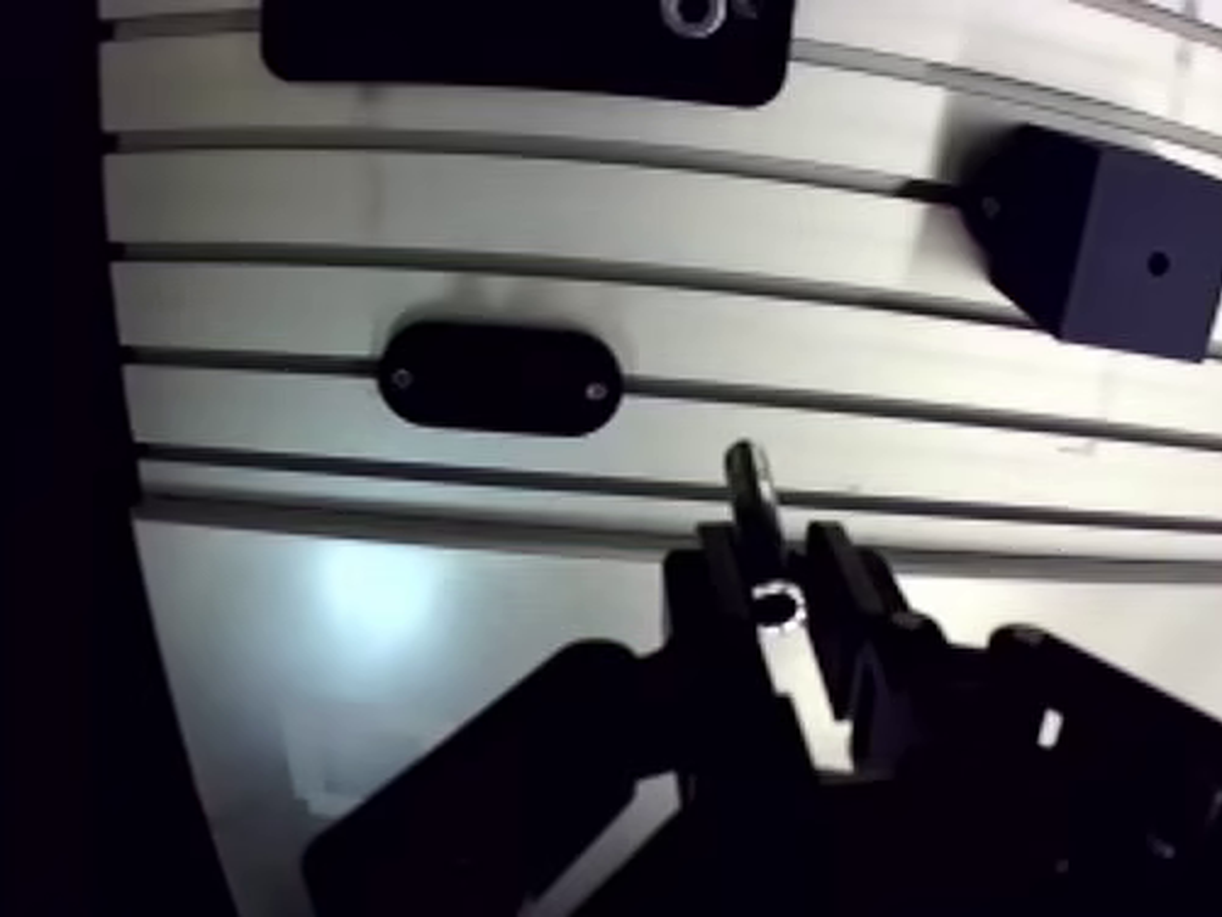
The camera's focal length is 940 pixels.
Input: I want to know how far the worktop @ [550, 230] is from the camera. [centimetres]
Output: 37 centimetres
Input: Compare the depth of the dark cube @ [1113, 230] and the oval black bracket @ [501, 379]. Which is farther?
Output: the oval black bracket
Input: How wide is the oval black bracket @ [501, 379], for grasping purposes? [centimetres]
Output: 4 centimetres
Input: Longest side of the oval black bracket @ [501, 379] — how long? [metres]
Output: 0.11 metres
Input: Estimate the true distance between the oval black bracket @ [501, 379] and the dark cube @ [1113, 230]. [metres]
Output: 0.25 metres
